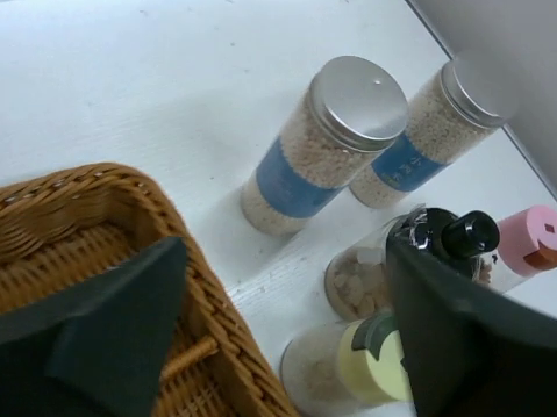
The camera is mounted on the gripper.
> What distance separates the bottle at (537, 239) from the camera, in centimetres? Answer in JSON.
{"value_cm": 32}
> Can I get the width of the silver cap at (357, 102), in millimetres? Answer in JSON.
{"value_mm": 55}
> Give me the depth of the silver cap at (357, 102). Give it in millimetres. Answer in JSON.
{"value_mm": 248}
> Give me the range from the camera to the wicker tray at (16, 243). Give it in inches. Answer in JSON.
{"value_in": 10}
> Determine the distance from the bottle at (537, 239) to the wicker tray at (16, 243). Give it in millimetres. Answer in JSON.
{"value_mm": 340}
